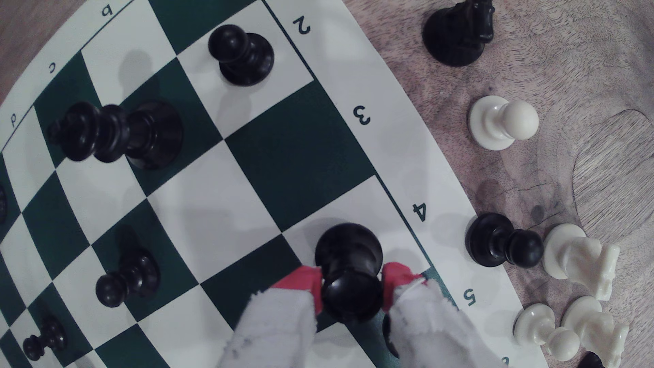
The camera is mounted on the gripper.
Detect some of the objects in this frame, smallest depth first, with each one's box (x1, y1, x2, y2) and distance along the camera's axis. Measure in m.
black chess pawn: [422, 0, 495, 67]; 0.114 m
black chess pawn: [315, 223, 383, 323]; 0.119 m
black chess pawn: [208, 25, 274, 87]; 0.121 m
black chess pawn: [48, 101, 183, 170]; 0.122 m
white chess pawn: [562, 296, 629, 368]; 0.123 m
white chess pawn: [468, 95, 539, 151]; 0.127 m
white chess pawn: [543, 224, 620, 301]; 0.127 m
black chess pawn: [96, 249, 160, 307]; 0.129 m
black chess pawn: [465, 213, 544, 268]; 0.131 m
white chess pawn: [514, 304, 580, 361]; 0.136 m
green and white chessboard: [0, 0, 547, 368]; 0.137 m
black chess pawn: [22, 316, 67, 361]; 0.138 m

